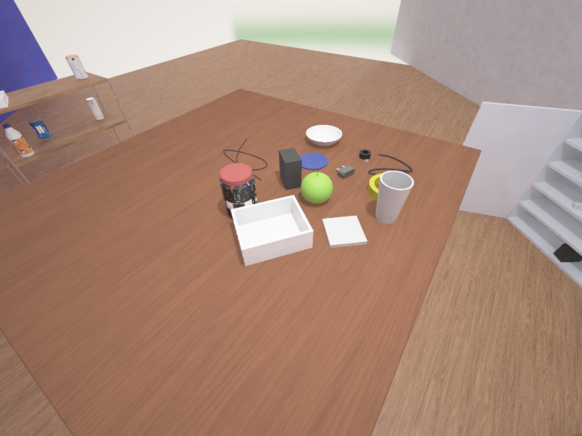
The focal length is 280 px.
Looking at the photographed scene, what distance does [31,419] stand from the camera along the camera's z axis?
3.636 ft

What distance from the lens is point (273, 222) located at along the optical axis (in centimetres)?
64.9

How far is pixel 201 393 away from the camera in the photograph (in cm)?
40.3

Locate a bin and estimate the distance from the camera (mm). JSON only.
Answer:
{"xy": [271, 227], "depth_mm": 639}

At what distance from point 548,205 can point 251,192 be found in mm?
2036

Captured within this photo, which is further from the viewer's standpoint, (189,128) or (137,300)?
(189,128)

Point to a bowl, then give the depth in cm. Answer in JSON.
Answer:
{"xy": [324, 134], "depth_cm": 94.6}

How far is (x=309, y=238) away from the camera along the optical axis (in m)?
0.573

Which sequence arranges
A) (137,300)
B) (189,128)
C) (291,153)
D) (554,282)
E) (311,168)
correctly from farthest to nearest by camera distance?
1. (554,282)
2. (189,128)
3. (311,168)
4. (291,153)
5. (137,300)

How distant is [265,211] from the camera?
64.1cm

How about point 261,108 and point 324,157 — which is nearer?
point 324,157

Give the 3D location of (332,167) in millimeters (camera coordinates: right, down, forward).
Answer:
(123, -149, 815)

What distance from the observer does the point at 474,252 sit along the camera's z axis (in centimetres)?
167.5

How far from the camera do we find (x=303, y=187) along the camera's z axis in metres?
0.669

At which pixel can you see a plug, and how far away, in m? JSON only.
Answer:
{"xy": [345, 171], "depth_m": 0.762}

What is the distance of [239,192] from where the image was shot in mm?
595

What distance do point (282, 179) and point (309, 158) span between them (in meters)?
0.145

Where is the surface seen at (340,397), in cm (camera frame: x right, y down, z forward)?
(7.1, 25.7, 39.6)

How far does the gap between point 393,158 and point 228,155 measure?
20.17 inches

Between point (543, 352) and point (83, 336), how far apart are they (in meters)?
1.744
